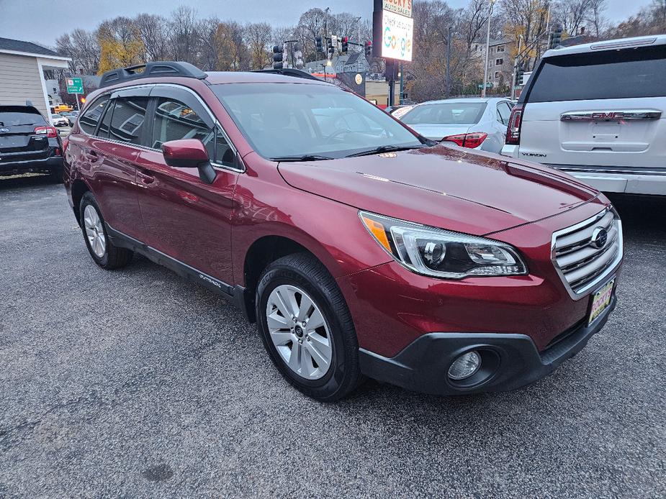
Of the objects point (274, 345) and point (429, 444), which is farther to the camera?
point (274, 345)

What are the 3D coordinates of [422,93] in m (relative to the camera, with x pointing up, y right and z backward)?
(16.70, 9.52, -49.69)

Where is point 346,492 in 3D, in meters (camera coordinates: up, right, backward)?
(-0.99, 0.06, -1.89)

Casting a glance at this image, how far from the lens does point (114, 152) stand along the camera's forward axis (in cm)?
377

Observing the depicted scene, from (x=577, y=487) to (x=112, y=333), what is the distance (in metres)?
2.93

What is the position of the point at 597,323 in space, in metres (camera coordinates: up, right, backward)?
(-0.36, 1.29, -2.27)

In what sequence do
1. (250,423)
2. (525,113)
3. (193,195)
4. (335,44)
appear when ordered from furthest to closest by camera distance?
(335,44) → (525,113) → (193,195) → (250,423)

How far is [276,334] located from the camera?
252 centimetres

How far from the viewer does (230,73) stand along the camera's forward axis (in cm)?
338

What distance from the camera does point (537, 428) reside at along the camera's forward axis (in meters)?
2.22

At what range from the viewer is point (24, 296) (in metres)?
4.00

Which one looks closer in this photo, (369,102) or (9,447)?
(9,447)

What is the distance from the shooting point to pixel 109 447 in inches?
85.0

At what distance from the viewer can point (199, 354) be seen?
298 cm

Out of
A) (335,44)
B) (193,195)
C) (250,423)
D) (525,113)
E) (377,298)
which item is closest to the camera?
(377,298)

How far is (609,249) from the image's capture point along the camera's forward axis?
2.35m

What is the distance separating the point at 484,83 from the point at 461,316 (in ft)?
181

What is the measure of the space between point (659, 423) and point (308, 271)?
1.83 metres

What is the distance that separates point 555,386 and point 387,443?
104 centimetres

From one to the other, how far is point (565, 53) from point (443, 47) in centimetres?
6206

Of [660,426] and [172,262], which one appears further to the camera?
[172,262]

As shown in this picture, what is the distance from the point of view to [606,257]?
2.30 metres

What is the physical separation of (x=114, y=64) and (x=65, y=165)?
76648 mm
